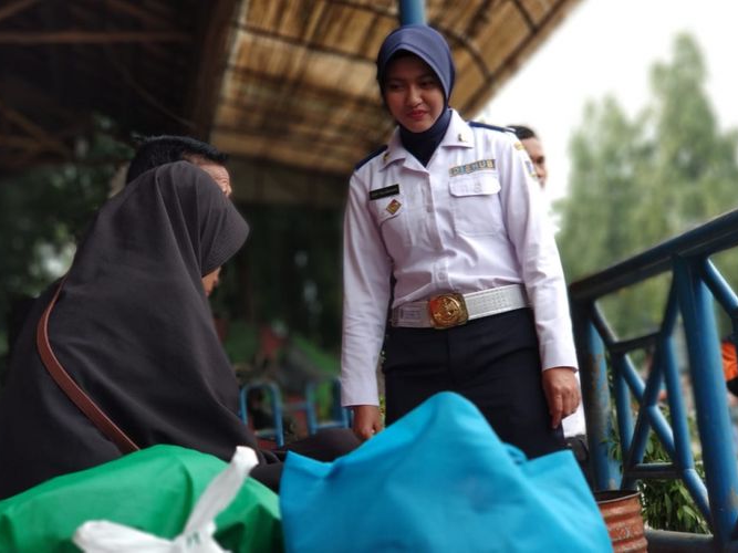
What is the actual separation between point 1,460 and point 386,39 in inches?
55.0

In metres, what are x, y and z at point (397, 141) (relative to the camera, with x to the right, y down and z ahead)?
(0.08, -0.37, 2.75)

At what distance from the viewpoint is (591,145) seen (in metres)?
33.5

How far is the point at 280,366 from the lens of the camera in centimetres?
1126

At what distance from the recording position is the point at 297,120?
9.54 m

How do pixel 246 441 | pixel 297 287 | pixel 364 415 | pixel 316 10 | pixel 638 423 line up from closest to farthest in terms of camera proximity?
pixel 246 441 < pixel 364 415 < pixel 638 423 < pixel 316 10 < pixel 297 287

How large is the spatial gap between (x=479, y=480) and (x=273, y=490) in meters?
0.61

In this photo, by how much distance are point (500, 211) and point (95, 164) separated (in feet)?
19.1

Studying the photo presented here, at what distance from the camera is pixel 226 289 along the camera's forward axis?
8.03 metres

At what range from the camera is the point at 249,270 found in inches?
483

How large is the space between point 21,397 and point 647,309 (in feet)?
80.9

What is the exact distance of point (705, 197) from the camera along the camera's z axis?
1075 inches

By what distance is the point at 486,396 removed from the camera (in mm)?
2483

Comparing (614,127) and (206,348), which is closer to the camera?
(206,348)

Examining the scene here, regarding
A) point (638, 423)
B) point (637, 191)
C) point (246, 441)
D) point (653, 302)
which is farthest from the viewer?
point (637, 191)

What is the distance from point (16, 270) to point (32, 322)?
17.3 metres

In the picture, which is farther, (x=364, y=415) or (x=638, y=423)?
(x=638, y=423)

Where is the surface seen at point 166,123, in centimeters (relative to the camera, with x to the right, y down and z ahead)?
(-115, -87, 564)

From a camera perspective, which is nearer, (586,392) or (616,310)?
(586,392)

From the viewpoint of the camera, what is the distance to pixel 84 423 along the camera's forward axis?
205 centimetres

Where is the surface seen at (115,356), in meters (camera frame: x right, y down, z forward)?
(-0.54, 0.17, 2.11)

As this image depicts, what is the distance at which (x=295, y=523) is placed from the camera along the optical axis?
67.3 inches

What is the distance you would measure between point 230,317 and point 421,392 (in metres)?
6.62
